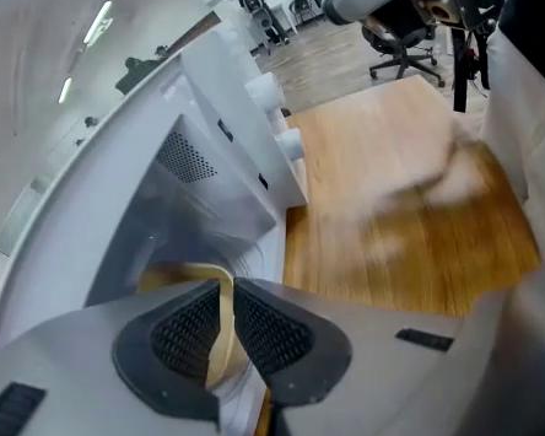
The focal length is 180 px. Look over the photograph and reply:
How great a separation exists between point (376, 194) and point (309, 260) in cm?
13.0

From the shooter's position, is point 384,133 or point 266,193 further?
point 384,133

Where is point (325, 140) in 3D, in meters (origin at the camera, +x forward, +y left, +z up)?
(0.341, -0.106, 0.143)

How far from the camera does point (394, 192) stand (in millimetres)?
247

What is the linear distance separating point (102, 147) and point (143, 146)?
0.074 feet

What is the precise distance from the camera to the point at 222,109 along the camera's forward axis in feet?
0.466

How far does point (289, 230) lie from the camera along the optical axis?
0.289 meters

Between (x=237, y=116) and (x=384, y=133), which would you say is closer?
(x=237, y=116)

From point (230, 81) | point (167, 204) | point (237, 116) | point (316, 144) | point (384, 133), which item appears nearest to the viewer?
point (230, 81)

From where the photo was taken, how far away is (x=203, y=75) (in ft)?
0.372

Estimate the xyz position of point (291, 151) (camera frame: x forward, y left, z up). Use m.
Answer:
(0.216, -0.025, 0.078)

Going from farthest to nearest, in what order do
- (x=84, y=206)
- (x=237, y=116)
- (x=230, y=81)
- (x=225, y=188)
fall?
(x=225, y=188), (x=237, y=116), (x=230, y=81), (x=84, y=206)

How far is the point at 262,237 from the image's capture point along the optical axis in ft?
0.790

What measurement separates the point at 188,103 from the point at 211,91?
0.030 metres

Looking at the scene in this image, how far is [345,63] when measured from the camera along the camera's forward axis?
165.2 cm

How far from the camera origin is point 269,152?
0.194 meters

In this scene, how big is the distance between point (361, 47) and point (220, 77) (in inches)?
105.76

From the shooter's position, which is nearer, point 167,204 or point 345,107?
point 167,204

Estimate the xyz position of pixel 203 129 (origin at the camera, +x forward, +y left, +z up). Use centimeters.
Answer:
(12.2, 5.0, 6.7)

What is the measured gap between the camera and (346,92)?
1.443m

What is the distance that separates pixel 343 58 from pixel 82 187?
2637 mm

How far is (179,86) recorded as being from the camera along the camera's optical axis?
10.0 centimetres

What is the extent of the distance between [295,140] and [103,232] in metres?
0.209
